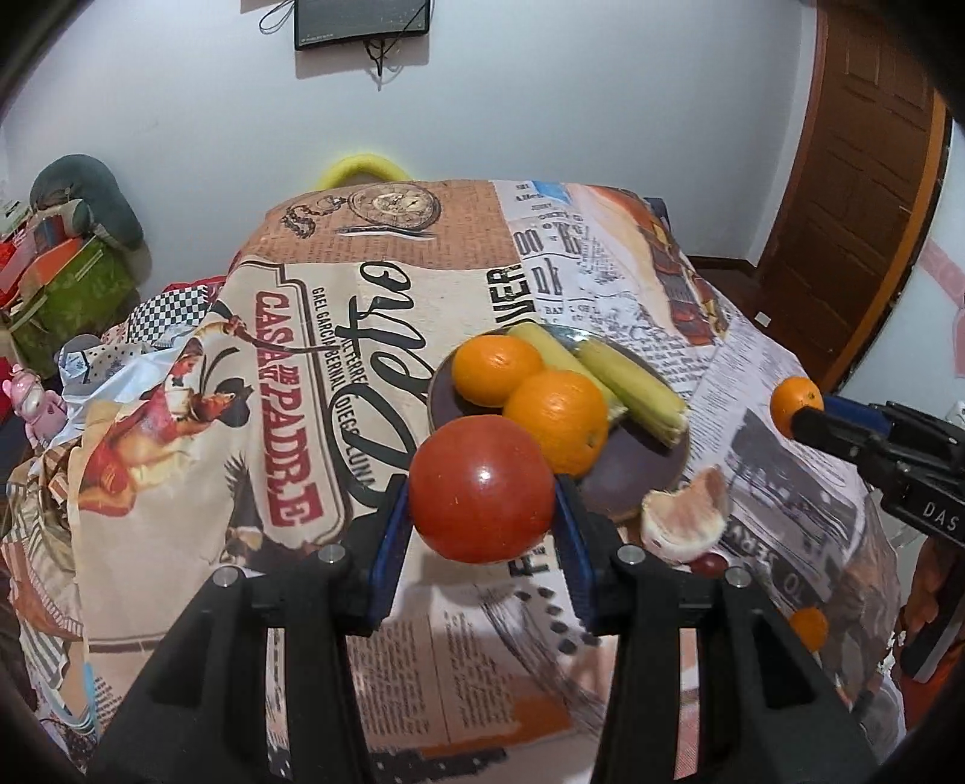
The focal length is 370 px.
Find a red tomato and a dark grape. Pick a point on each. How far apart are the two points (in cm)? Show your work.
Red tomato: pixel (483, 489), depth ≈ 9.6 cm
Dark grape: pixel (709, 561), depth ≈ 18.2 cm
Offset in the image plane ≈ 16.3 cm
Depth offset = 18.2 - 9.6 = 8.6 cm
Straight-line distance = √(offset in the image plane² + depth offset²) = √(16.3² + 8.6²) = 18.4 cm
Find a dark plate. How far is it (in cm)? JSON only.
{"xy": [634, 477], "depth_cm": 23.0}
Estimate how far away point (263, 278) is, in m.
0.333
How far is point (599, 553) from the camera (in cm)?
7.8
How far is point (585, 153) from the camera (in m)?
1.151
